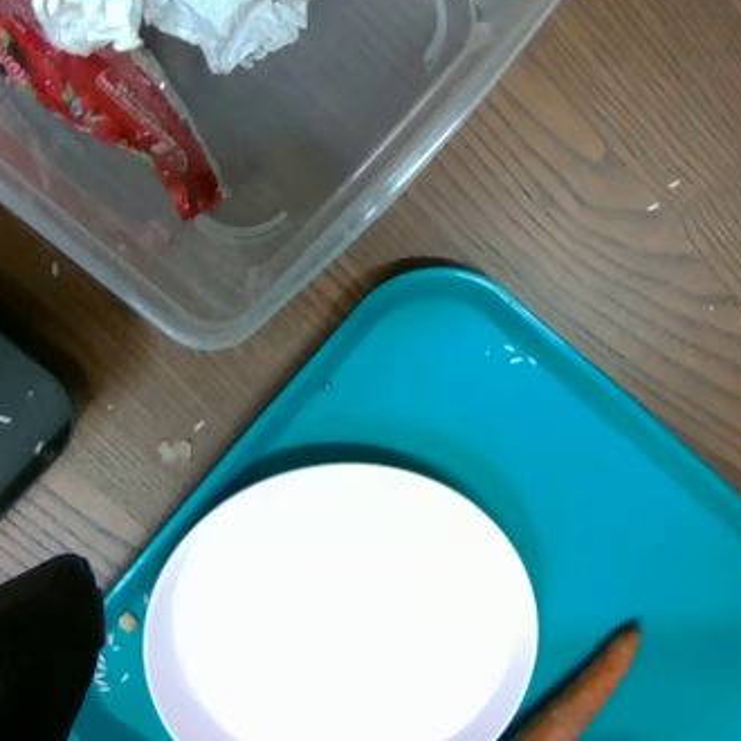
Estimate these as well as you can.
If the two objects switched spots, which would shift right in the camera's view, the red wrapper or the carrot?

the red wrapper

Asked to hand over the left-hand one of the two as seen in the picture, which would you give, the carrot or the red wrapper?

the red wrapper

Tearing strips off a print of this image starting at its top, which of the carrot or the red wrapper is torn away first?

the red wrapper

